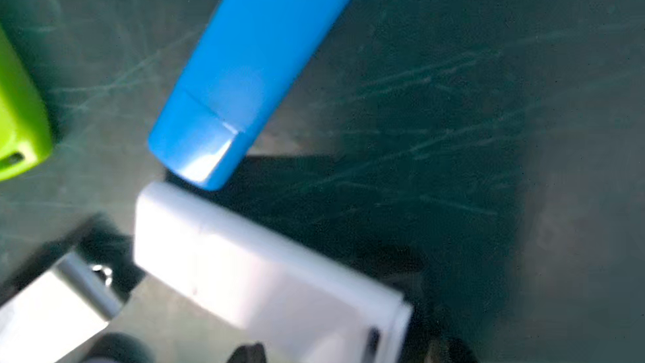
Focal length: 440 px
Give the true size of the flat white plastic flash drive along its longest axis. I need it in mm. Just the number.
58
What's the flat white plastic flash drive's width in mm? Just the number.
20
